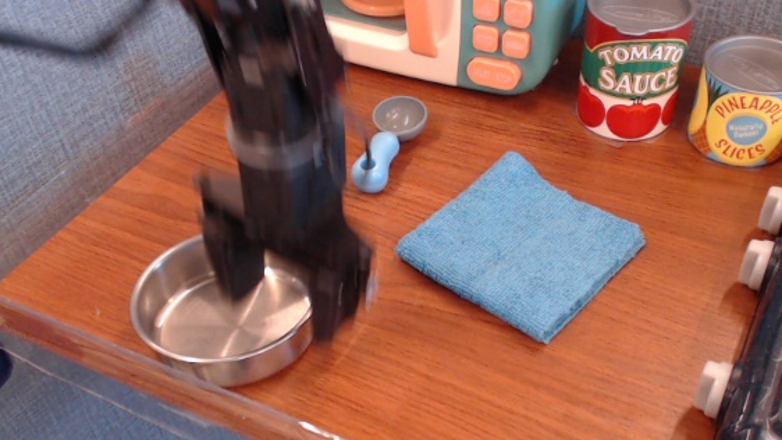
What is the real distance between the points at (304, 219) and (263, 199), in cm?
2.1
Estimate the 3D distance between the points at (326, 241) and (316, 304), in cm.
3.4
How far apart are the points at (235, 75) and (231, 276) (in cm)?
12.3
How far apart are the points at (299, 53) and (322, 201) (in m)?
0.089
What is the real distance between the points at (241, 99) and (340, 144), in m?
0.057
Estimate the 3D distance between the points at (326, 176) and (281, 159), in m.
0.040
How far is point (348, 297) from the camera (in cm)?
39.7
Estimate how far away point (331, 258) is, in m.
0.387
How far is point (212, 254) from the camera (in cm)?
41.8
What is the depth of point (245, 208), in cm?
38.6
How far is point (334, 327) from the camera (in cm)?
40.4
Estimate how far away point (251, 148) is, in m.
0.350
